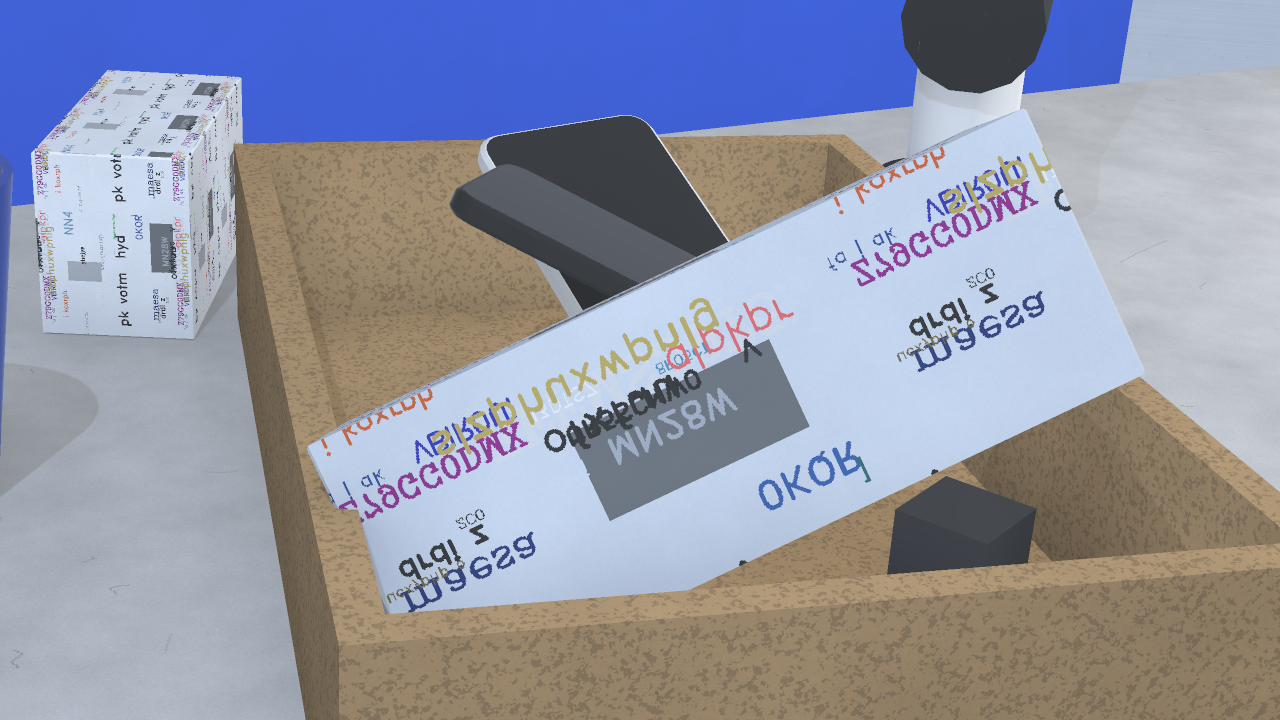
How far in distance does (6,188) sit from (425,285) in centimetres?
22.9

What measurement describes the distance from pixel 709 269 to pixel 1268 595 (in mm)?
164

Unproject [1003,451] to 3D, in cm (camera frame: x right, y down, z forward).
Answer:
(12.6, 3.2, 65.2)

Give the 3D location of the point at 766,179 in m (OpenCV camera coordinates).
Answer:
(0.054, -0.077, 0.802)

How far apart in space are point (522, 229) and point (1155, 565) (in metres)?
0.23

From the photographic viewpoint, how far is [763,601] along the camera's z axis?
442 millimetres

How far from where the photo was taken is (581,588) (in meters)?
0.47

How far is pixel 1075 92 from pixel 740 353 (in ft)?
2.63

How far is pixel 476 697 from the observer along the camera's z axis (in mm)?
428

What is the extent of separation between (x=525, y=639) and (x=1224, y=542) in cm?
21.1

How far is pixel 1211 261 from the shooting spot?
92.1 cm

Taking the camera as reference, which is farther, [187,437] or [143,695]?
[187,437]

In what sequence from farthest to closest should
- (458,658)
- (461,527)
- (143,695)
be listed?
(143,695) → (461,527) → (458,658)

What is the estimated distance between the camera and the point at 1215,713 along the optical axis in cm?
48.8

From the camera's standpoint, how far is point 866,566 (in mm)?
610

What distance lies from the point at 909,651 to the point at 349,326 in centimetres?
37.5

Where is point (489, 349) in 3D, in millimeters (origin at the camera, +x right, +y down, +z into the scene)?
(-61, -4, 756)

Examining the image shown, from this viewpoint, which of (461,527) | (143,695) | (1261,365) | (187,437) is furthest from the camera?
(1261,365)

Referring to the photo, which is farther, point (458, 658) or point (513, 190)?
point (513, 190)

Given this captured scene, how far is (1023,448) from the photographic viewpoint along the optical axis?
0.64 metres

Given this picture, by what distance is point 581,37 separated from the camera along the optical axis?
1.21m

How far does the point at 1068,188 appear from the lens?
1.02 m

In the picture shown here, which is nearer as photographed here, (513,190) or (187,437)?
(513,190)
